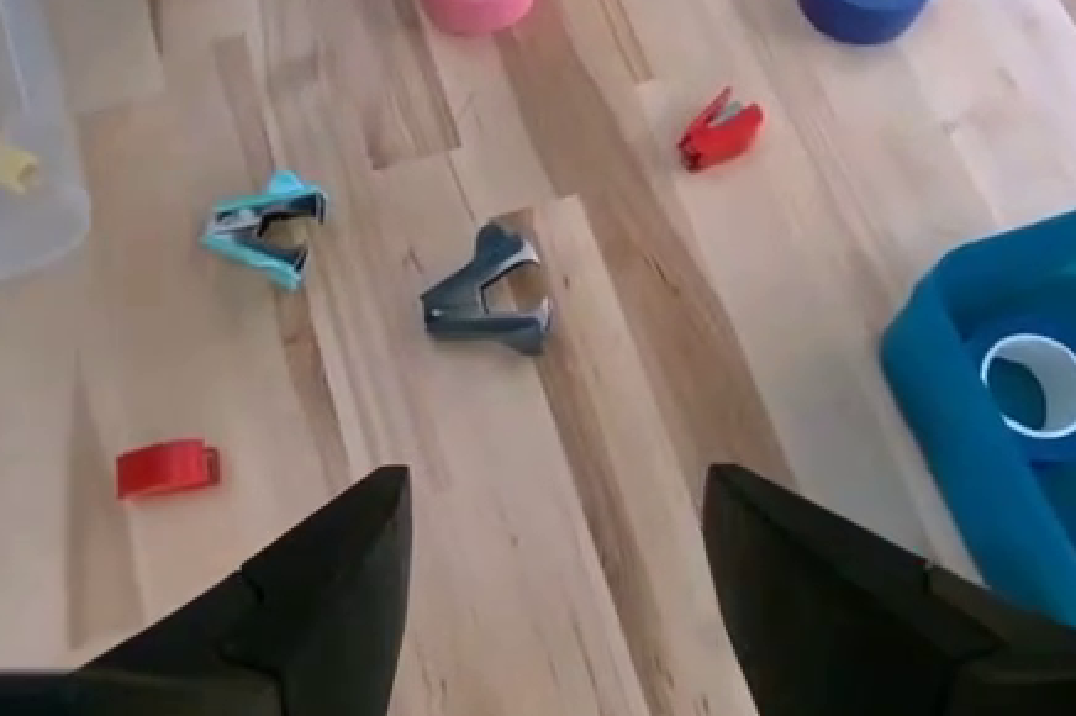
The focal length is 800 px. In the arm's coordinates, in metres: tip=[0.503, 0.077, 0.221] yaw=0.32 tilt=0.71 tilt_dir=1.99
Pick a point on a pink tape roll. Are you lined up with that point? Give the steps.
Pink tape roll: at (470, 3)
Spot straight below the gripper: (566, 598)
Gap right in the picture: about -0.038 m
Gap up in the picture: about 0.272 m
Picture right, in the arm's axes = (cos(yaw), sin(yaw)) = (cos(0.32), sin(0.32)) = (0.949, 0.315)
Picture up, in the arm's axes = (-sin(yaw), cos(yaw)) = (-0.315, 0.949)
Move = gap right * picture right + gap up * picture up = -0.038 * (0.949, 0.315) + 0.272 * (-0.315, 0.949) = (-0.122, 0.246) m
Target = tip + move = (0.503, 0.077) + (-0.122, 0.246) = (0.381, 0.323) m
Length of the move = sqrt((-0.122)^2 + 0.246^2) = 0.275 m
Lined up (within 0.02 m)? 0.275 >= 0.02, so no
